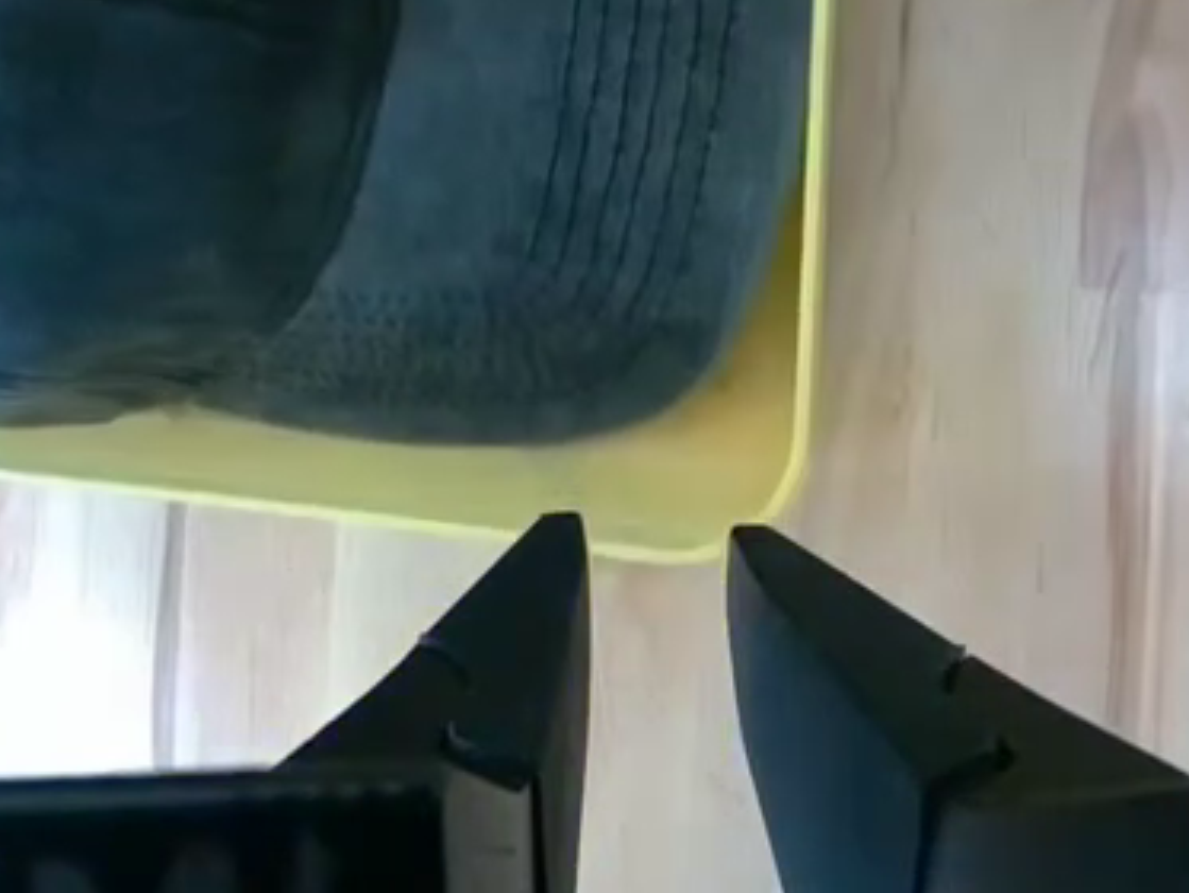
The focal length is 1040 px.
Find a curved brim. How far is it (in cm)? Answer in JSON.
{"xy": [537, 291], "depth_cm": 19.5}
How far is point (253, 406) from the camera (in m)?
0.219
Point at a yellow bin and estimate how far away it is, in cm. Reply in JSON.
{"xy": [690, 473], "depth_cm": 20.5}
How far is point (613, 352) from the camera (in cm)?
19.7
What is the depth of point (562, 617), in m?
0.081
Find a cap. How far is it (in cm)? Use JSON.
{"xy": [243, 106], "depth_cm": 17.7}
